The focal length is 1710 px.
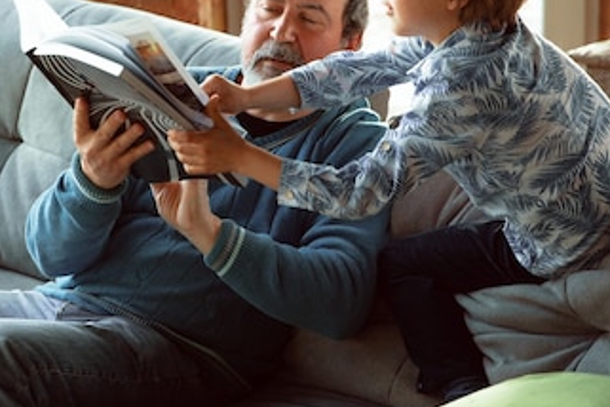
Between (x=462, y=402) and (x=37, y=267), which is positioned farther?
(x=37, y=267)

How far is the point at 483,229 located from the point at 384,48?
0.30m

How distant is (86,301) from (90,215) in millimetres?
168

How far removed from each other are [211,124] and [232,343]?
0.44 m

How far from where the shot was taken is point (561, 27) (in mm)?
4447

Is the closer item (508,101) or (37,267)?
(508,101)

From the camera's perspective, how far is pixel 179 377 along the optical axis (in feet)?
8.16

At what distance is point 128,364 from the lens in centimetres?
246

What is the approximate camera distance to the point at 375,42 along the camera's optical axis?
15.5 ft

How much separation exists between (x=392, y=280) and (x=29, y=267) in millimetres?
834

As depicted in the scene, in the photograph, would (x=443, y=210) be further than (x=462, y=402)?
Yes

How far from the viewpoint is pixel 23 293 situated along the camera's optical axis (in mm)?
2733

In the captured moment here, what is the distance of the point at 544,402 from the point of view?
205 centimetres

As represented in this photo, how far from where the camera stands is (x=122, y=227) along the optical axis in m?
2.62

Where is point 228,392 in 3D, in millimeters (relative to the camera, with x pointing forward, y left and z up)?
(2542, 113, -280)

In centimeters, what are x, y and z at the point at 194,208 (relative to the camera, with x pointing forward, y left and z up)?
(241, 15, -1)

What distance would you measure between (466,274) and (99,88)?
573mm

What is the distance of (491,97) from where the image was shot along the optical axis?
219 centimetres

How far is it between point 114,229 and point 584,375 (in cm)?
81

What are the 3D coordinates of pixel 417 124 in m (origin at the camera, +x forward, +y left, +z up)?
(2.20, -0.14, 0.10)

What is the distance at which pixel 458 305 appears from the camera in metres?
2.43
